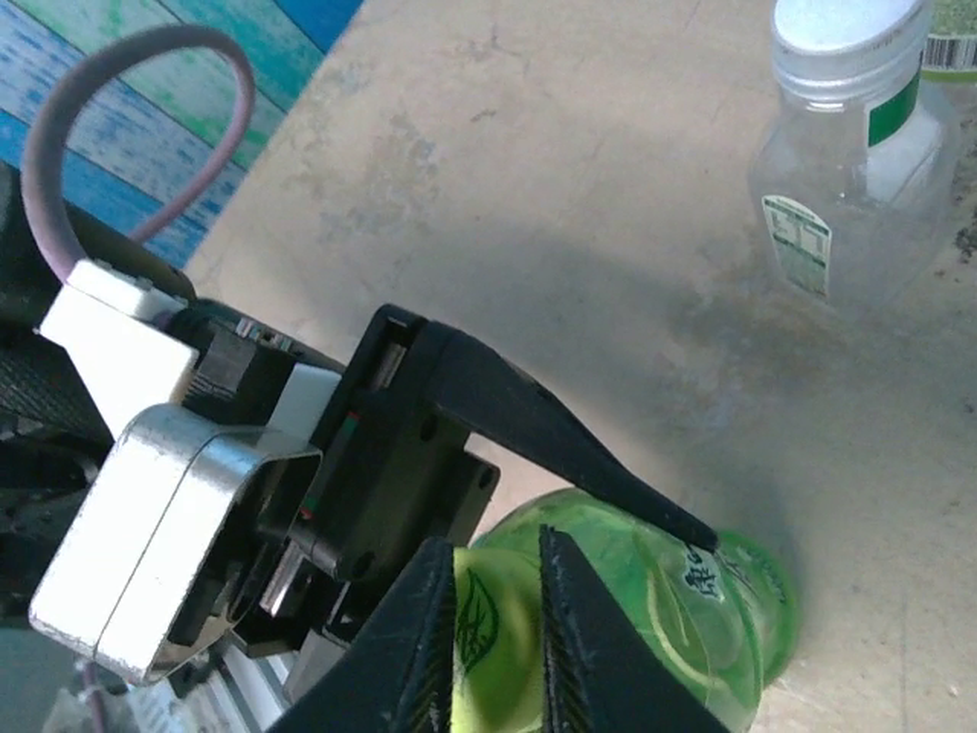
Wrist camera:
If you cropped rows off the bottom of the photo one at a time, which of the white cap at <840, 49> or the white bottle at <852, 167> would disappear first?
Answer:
The white bottle
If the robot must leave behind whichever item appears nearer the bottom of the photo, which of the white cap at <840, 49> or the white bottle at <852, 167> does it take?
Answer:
The white cap
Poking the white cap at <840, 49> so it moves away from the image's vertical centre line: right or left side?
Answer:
Left
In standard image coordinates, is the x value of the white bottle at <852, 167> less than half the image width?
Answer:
No
